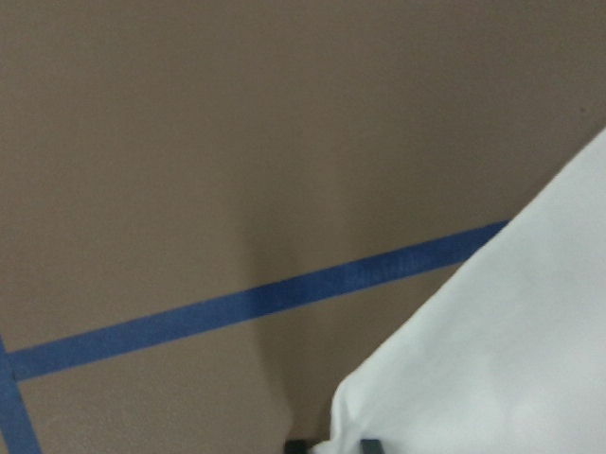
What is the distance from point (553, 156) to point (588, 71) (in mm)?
30

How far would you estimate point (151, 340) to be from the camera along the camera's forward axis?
0.466ft

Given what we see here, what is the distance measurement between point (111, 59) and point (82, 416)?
0.114 meters

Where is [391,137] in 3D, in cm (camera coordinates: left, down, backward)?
(-2.8, -3.0, -14.1)

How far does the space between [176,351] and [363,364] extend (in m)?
0.061

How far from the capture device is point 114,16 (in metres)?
0.132

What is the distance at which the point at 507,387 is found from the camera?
0.151m

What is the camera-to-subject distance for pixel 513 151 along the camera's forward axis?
0.145m

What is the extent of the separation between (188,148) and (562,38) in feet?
0.412

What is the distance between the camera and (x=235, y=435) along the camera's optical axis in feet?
0.482

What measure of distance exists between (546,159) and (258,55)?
0.100 metres

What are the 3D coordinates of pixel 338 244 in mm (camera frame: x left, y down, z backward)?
(-11, 5, -143)

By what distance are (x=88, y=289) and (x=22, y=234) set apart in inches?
1.03

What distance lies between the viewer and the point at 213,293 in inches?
5.59

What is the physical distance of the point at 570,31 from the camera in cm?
14.2

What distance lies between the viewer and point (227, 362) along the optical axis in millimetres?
144

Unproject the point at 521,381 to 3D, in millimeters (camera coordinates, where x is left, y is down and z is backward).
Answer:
(-75, 52, -151)

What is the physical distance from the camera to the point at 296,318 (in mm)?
145
